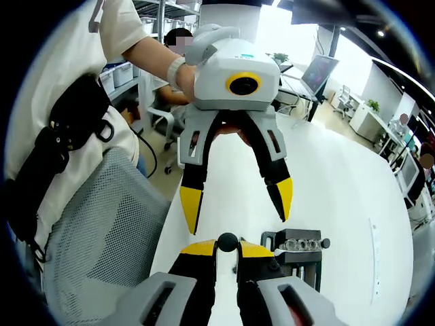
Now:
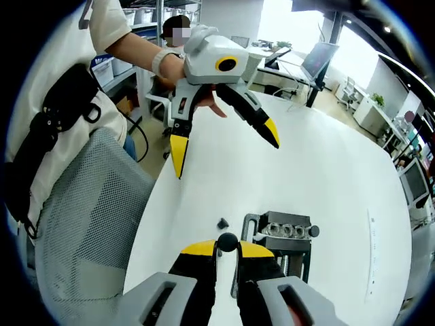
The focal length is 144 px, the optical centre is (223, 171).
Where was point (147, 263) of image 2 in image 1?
hidden
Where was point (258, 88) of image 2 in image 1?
hidden
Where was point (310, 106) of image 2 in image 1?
[310, 120]
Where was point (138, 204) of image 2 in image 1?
[154, 226]
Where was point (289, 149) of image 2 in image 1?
[298, 167]
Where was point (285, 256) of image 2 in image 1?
[301, 267]
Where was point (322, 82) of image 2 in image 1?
[322, 96]
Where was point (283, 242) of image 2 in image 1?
[299, 255]
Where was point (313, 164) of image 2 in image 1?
[319, 180]
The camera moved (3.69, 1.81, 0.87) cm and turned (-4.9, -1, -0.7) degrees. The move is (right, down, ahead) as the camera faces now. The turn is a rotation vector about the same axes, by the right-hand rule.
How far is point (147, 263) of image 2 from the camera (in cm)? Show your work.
Match in image 1: hidden, so can't triangulate
Estimated depth ≈ 18.2 cm
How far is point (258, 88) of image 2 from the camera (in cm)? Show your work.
Match in image 1: hidden, so can't triangulate
Estimated depth ≈ 218.5 cm
